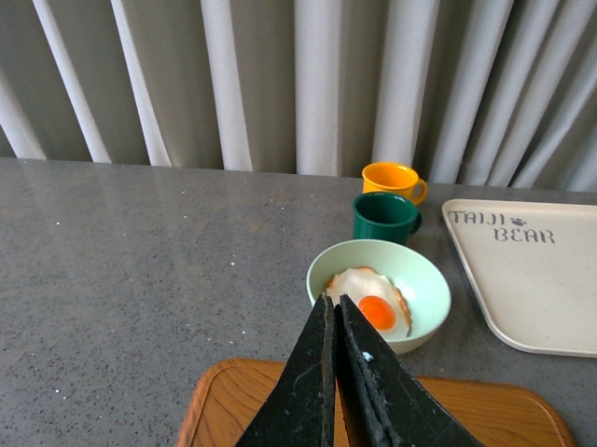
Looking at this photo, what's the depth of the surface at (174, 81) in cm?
57.1 cm
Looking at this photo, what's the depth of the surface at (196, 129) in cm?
63.7 cm
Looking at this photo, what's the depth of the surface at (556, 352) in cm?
33.4 cm
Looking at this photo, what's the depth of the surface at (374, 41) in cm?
52.4 cm
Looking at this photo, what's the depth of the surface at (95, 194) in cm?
58.3 cm
